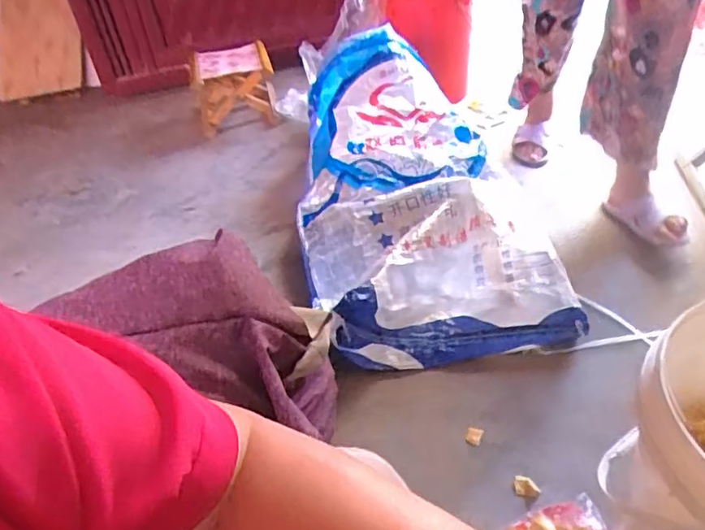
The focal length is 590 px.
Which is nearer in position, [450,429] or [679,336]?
[679,336]

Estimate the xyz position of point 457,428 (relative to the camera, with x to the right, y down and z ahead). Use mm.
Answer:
(167, 260, 935)

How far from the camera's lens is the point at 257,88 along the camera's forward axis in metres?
1.798

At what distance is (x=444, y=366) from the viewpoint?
3.338 feet

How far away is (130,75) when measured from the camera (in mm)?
1986

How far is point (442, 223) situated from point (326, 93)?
0.508 m

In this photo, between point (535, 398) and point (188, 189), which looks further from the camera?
point (188, 189)

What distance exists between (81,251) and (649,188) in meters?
1.340

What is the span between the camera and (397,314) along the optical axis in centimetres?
105.8

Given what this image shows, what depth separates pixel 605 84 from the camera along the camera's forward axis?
118.4cm

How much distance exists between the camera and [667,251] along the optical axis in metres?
1.155

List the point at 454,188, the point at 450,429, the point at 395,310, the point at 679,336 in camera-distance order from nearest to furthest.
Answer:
the point at 679,336, the point at 450,429, the point at 395,310, the point at 454,188

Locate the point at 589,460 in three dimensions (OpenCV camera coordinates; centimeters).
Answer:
(35.1, 29.0, 87.1)

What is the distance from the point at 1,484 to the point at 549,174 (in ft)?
4.688

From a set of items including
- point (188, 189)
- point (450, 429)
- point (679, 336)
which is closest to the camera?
point (679, 336)

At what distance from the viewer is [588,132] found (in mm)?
1232

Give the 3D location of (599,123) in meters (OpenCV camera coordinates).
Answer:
(0.514, -0.293, 1.222)

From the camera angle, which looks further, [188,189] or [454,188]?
[188,189]

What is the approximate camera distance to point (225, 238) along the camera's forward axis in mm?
811

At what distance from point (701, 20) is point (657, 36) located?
3.107 ft

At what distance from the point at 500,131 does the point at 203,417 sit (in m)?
1.467

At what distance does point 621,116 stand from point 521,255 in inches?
14.84

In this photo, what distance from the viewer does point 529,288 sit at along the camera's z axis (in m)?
1.051
